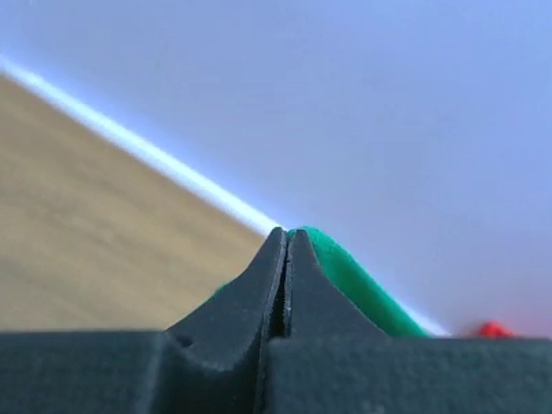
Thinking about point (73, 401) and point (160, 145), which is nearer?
point (73, 401)

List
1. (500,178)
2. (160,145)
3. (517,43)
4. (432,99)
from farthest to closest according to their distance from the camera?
(160,145)
(500,178)
(432,99)
(517,43)

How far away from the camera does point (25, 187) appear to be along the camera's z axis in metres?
0.64

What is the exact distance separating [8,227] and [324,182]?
0.41 meters

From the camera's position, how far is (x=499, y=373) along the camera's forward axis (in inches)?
1.24

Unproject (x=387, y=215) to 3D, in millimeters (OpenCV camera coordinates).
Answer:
(171, 12, 811)

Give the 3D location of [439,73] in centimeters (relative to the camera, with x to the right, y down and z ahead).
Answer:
(20.5, -16.8, 65.0)

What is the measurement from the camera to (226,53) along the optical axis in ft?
2.25

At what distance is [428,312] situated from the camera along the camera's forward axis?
93.5 cm

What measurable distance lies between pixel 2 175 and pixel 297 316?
0.64 meters

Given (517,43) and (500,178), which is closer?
(517,43)

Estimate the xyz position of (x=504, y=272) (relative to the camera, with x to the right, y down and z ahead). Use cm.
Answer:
(37.0, 10.6, 84.6)

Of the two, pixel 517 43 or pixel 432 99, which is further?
pixel 432 99

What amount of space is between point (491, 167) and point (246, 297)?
0.70 metres

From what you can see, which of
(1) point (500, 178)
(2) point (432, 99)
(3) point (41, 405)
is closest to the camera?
(3) point (41, 405)

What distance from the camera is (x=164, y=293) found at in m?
0.67

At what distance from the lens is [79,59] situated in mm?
728

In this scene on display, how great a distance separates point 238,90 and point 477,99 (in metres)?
0.31

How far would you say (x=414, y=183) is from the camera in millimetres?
764

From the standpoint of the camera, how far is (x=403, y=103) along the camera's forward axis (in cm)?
68.6

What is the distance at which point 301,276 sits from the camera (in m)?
0.11

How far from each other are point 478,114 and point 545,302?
1.291ft

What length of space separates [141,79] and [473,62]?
0.44 m
